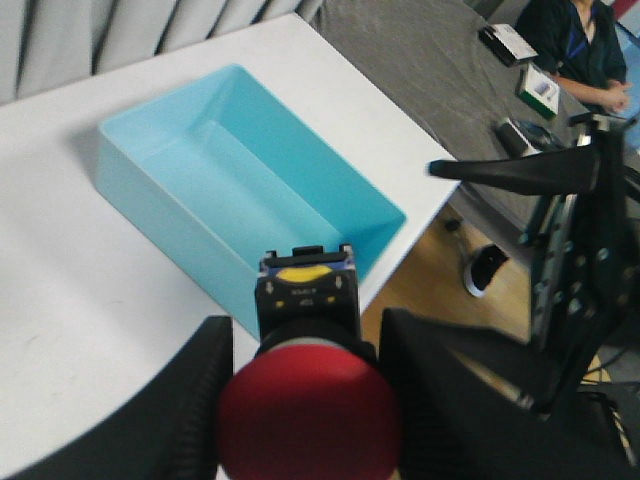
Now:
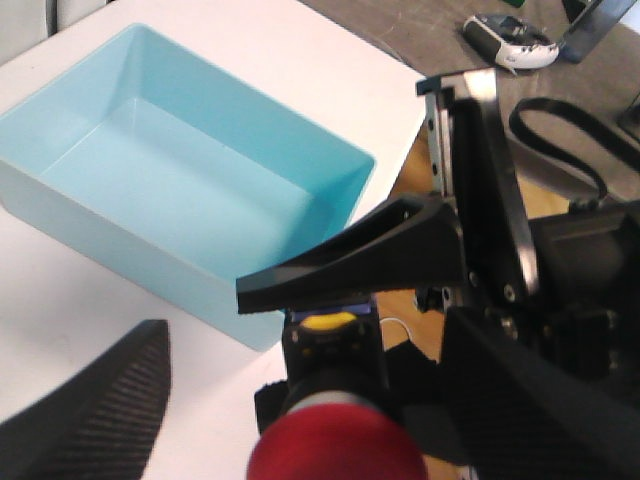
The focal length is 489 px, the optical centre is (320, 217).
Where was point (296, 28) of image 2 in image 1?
[354, 94]
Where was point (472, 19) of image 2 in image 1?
[506, 121]
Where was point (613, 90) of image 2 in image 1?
hidden
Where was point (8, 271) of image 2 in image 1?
[85, 237]
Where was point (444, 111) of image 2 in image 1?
moved
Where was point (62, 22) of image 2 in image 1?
[166, 48]
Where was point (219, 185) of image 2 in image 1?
[267, 209]
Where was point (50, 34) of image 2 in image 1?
[154, 55]
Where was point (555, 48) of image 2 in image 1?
hidden
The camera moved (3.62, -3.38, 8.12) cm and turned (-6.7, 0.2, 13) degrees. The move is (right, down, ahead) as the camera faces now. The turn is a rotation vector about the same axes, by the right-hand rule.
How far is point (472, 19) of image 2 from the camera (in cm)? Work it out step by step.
Match in image 1: (506, 121)
Lens distortion: small
Without the rotation = (506, 121) rotated by (6.7, -0.2, -13) degrees = (477, 19)
Shift in x = 477 − 472 = 5 px, too small to triangulate
Depth by eye ≈ 94.4 cm
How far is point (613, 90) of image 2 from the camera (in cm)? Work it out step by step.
Match in image 1: hidden, so can't triangulate
Depth by eye ≈ 109.7 cm
